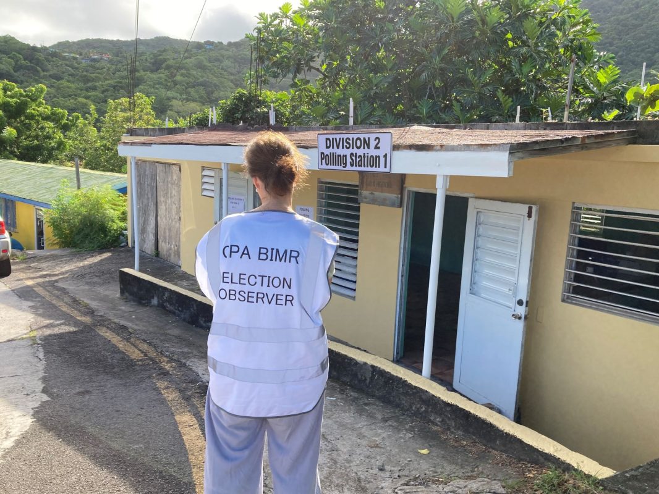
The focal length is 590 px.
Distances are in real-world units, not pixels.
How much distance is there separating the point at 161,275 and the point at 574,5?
452 inches

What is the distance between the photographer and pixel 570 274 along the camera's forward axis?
4797 millimetres

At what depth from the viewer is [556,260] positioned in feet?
15.9

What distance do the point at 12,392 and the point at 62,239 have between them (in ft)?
37.1

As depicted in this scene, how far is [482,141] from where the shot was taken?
4207mm

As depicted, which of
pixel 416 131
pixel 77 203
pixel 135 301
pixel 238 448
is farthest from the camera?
pixel 77 203

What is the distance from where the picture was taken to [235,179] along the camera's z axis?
9219 millimetres

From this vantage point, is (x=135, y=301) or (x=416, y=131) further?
(x=135, y=301)

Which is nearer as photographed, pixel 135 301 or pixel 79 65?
pixel 135 301

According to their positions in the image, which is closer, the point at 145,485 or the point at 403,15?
the point at 145,485

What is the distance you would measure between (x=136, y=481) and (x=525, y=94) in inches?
540

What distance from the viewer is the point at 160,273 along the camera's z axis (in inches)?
432

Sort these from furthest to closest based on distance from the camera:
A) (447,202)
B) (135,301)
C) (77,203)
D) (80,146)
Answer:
(80,146), (77,203), (447,202), (135,301)

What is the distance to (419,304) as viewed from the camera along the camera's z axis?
8945 mm

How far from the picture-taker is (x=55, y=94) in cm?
4347

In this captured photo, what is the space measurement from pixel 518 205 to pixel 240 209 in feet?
15.7

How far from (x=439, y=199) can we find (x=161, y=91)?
3810 cm

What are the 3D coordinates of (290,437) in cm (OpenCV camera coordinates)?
(-15, 72, 223)

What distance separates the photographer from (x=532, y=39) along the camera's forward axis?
13984 millimetres

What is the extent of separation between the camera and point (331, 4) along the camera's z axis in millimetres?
17062

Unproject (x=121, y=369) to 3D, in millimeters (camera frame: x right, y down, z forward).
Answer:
(-1876, 1106, 5352)

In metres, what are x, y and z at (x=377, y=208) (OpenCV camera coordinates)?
(0.53, -0.43, 6.60)

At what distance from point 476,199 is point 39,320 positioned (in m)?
5.48
